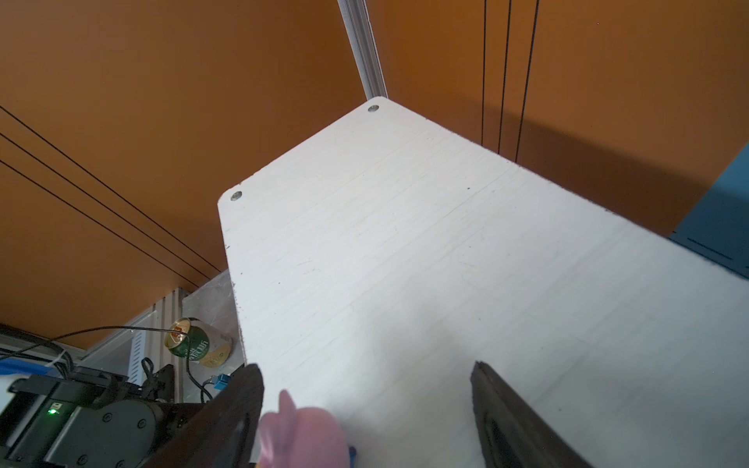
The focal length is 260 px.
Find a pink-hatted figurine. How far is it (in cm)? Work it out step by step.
Position in the image: (302, 439)
Endpoints: (258, 429), (341, 429)
Apparent size = 341 - 258 = 83 px
Real size ≈ 2.7 cm
Distance from the camera = focal length × real size / apparent size = 260 × 2.7 / 83 = 8.5 cm
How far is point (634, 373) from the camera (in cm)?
9.5
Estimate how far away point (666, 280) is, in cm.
10.8
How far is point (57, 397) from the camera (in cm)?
25.8
